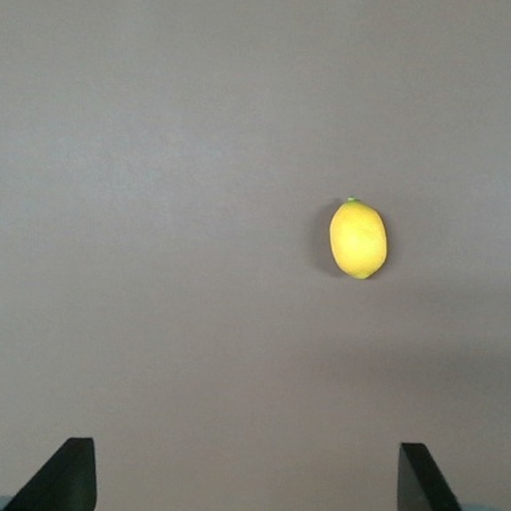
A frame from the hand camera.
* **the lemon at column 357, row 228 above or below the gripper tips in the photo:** above
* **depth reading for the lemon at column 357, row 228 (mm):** 565
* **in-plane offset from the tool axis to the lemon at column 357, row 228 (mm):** right by 94 and up by 76
